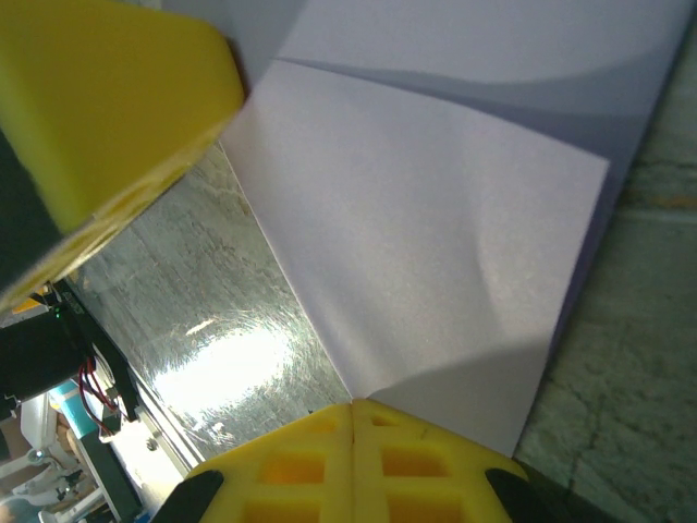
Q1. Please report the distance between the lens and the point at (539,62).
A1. 1.7 inches

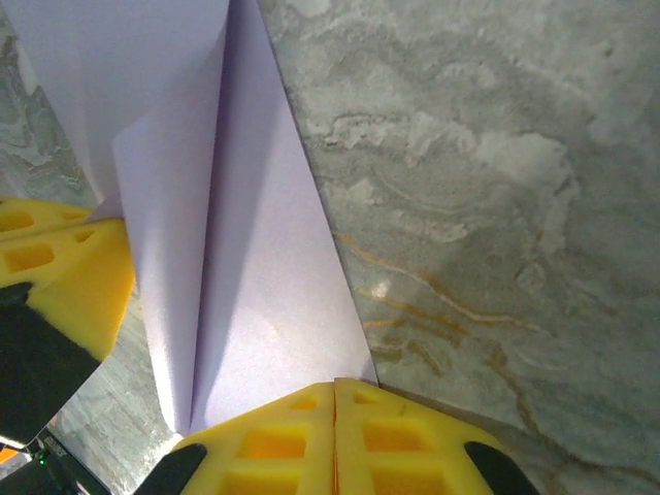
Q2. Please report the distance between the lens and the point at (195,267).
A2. 4.2 inches

